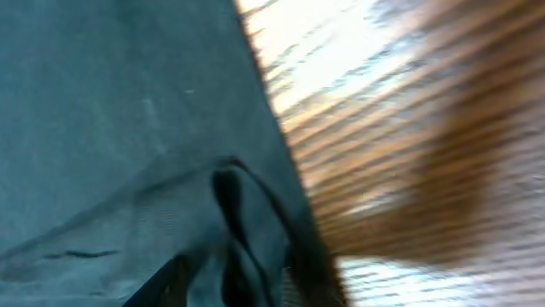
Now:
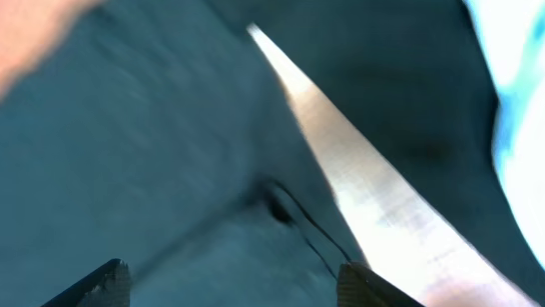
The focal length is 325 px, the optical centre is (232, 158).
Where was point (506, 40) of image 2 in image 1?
out of view
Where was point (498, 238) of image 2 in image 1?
out of view
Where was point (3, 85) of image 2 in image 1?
out of view
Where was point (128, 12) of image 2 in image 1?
out of view
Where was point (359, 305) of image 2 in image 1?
on the gripper
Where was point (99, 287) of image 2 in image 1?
on the gripper
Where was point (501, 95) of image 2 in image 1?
out of view
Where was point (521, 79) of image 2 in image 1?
out of view
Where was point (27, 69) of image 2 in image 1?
out of view
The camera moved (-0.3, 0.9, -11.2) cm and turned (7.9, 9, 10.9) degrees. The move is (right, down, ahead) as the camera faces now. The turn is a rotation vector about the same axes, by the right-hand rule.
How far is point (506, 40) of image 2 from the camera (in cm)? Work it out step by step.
In image 1: out of view, so can't triangulate
Depth by eye ≈ 14.3 cm
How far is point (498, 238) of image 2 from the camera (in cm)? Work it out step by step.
In image 1: out of view, so can't triangulate
Depth by eye ≈ 17.9 cm
